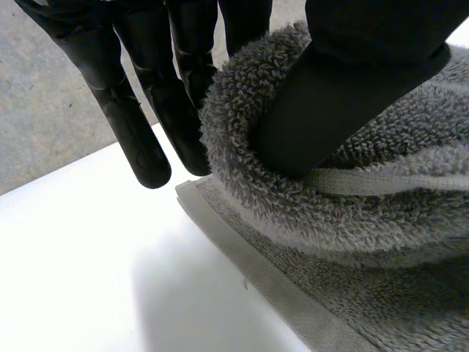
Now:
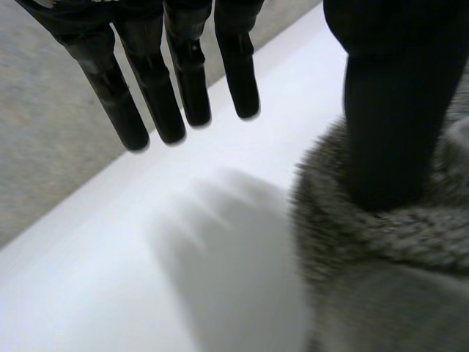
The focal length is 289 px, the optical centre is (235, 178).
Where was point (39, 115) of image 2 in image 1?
[20, 107]
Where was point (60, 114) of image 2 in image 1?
[40, 110]
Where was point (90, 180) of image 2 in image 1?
[54, 171]
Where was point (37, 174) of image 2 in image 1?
[7, 157]
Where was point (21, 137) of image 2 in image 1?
[0, 123]
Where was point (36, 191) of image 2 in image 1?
[3, 171]
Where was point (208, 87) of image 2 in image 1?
hidden
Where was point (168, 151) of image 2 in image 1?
[121, 162]
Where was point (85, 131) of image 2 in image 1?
[59, 128]
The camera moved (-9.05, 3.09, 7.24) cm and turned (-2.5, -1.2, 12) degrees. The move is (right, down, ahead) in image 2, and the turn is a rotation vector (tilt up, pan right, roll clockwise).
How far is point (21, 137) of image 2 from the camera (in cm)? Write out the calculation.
Match in image 1: (0, 123)
Lens distortion: small
Without the rotation = (0, 123) rotated by (2.5, 1.2, -12) degrees = (1, 160)
Parallax in y = 160 - 137 = 23 px
Pixels from centre = 160 - 178 = -18 px
Depth = (focal length · move down - pixels from centre · move ahead) / parallax = (289 · 3.09 - (-18) · 7.24) / 23 = (893.01 - (-130.32)) / 23 = 1023.33 / 23 = 44.5 cm
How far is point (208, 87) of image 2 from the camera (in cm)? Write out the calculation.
Match in image 1: hidden, so can't triangulate
Estimated depth ≈ 57.9 cm
